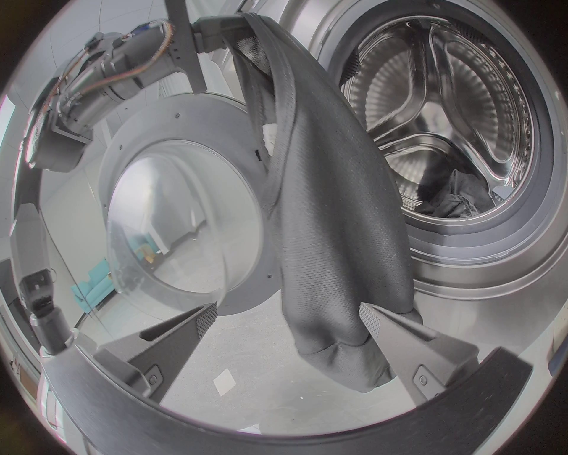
- Work out how far the spot at pixel <142, 238> is from the camera's viewpoint. (in cm) Reply in plain English.
- 23.6 cm, roughly.
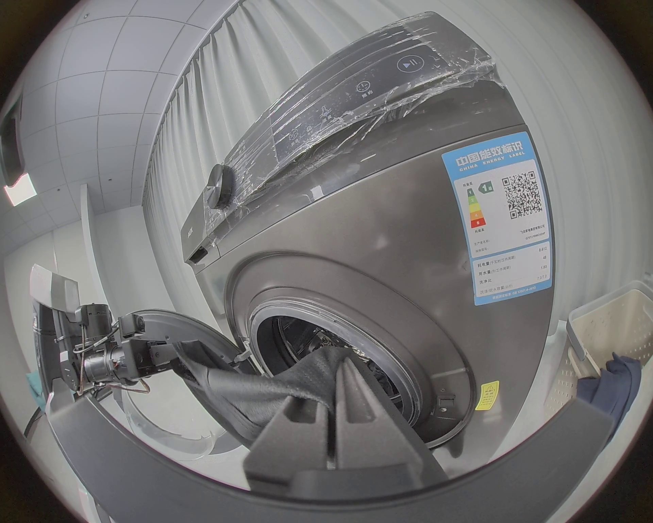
- Work out how far the spot at pixel <226, 195> is from the camera's viewpoint. (in cm) Reply in plain English.
- 18.8 cm, roughly.
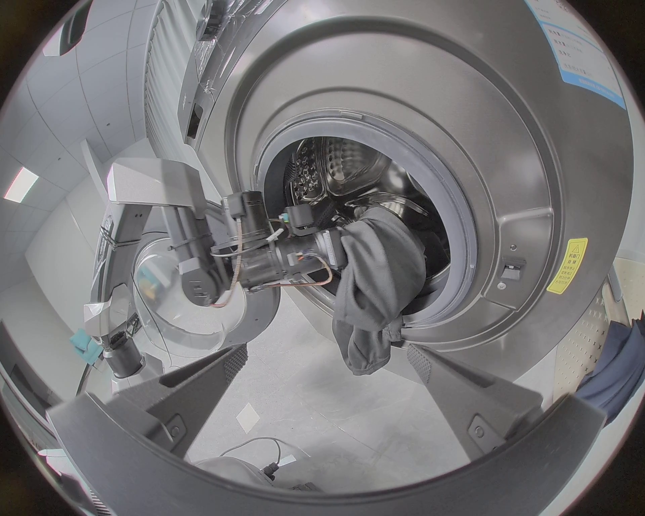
- Work out how far the spot at pixel <237, 406> is from the camera's viewpoint. (in cm) Reply in plain English.
- 52.3 cm, roughly.
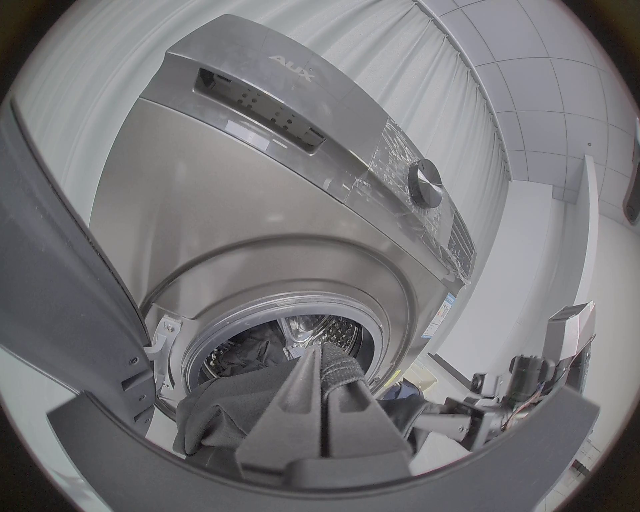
- Work out how far the spot at pixel <300, 215> is from the camera's viewpoint. (in cm) Reply in plain English.
- 14.8 cm, roughly.
